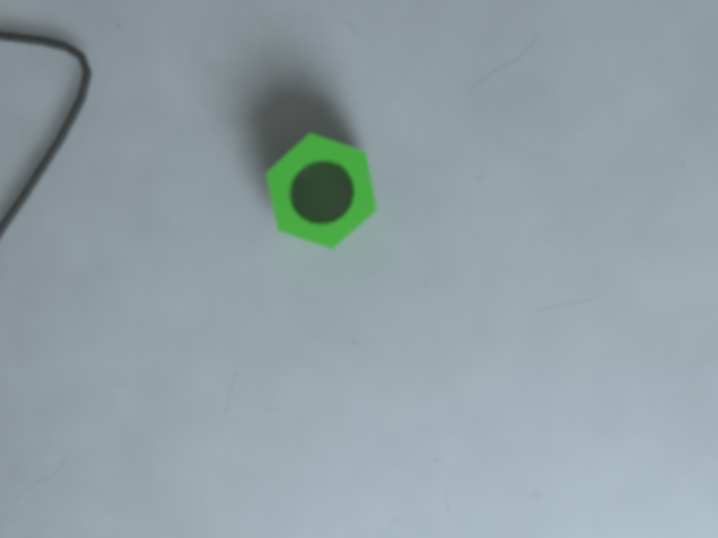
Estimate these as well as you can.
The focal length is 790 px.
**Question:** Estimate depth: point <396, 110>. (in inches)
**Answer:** 12.7 inches

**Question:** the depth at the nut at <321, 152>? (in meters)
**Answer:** 0.302 meters

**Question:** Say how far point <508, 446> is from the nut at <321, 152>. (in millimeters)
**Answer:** 145 millimeters

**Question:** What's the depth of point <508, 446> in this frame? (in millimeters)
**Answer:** 337 millimeters

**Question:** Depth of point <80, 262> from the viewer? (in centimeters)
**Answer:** 32.2 centimeters

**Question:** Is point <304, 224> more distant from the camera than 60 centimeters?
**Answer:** no

